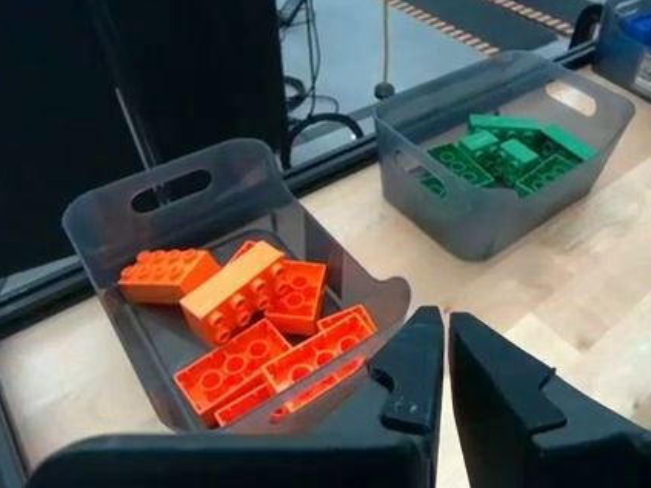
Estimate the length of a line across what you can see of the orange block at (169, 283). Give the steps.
Physical size ~ 3.6 cm
Edge pixels: (169, 250), (169, 304)
Size in pixels = 304 - 250 = 54 px
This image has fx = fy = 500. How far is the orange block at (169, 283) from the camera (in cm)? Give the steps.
Depth = focal length * physical size / size in pixels = 500 * 3.6 / 54 = 33.3 cm
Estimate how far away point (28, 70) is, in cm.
108.4
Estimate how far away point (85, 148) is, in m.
1.242
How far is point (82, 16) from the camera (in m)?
1.079
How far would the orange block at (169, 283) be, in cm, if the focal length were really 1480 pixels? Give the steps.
Depth = focal length * physical size / size in pixels = 1480 * 3.6 / 54 = 98.7 cm
